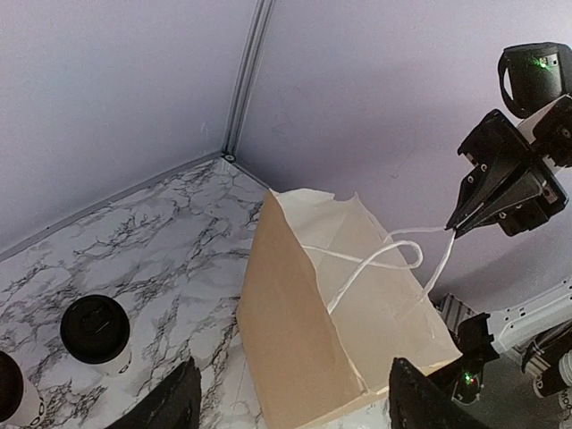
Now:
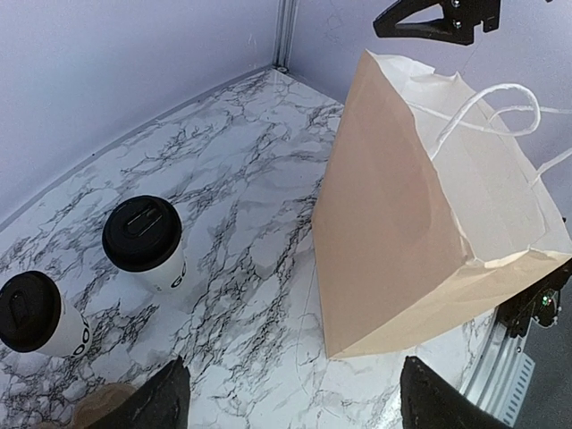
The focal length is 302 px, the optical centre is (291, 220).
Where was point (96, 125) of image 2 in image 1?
[53, 201]
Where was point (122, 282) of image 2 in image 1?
[74, 363]
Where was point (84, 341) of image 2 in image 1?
[40, 414]
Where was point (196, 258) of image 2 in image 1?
[140, 347]
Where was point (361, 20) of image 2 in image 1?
[307, 120]
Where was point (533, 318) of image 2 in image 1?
[454, 398]
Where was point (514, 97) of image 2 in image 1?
[442, 198]
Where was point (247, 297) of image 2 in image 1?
hidden
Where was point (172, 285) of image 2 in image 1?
[120, 371]
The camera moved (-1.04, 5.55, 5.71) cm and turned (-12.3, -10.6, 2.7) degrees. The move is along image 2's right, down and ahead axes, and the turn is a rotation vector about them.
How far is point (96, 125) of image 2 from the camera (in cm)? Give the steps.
Same point in image 1: (53, 201)
Lens distortion: too large to triangulate
Depth by eye: about 47.2 cm
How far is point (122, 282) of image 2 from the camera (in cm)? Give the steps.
Same point in image 1: (74, 363)
Lens distortion: too large to triangulate
Depth by eye: about 36.1 cm
